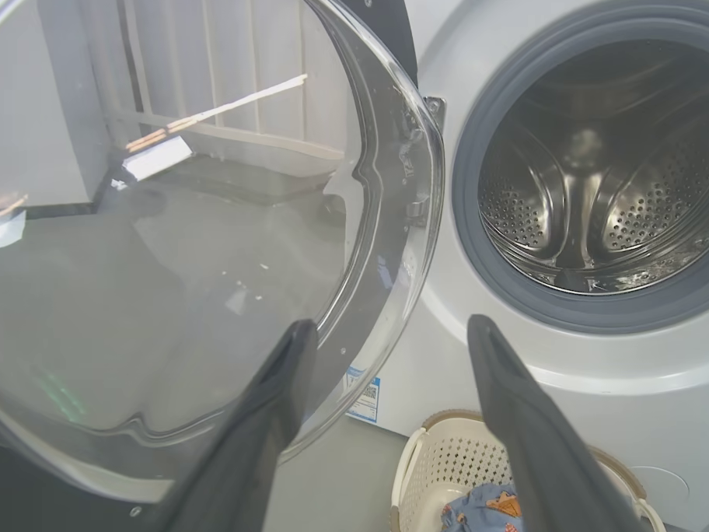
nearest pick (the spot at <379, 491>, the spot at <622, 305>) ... The spot at <622, 305>
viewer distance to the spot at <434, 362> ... 0.511 m
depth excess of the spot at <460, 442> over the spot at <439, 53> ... 0.178 m
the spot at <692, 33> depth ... 0.260 m
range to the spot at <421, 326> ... 0.492 m
